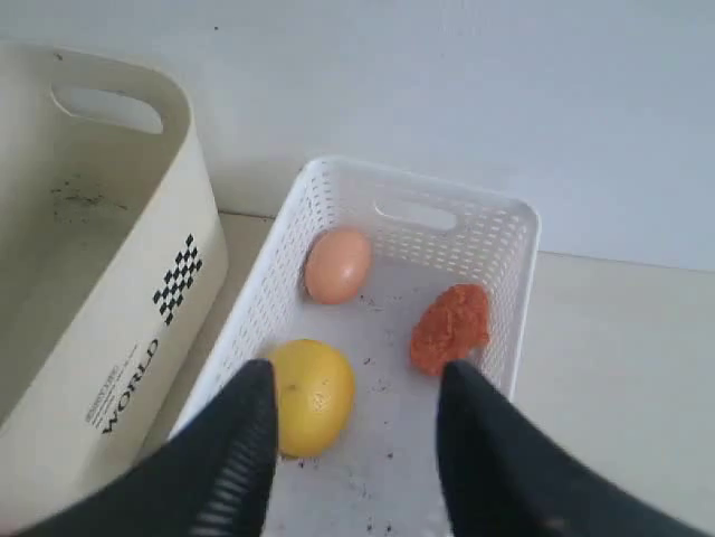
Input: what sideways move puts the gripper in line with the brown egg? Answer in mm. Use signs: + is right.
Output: -10
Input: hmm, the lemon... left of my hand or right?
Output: left
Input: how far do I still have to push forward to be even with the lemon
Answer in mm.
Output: 158
